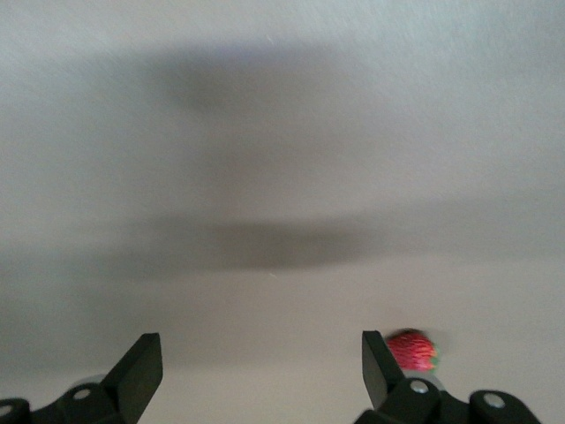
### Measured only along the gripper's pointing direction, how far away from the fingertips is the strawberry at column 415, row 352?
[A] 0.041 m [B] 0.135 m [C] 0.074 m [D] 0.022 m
[C]

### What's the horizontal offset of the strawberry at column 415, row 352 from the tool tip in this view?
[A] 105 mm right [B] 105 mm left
[A]

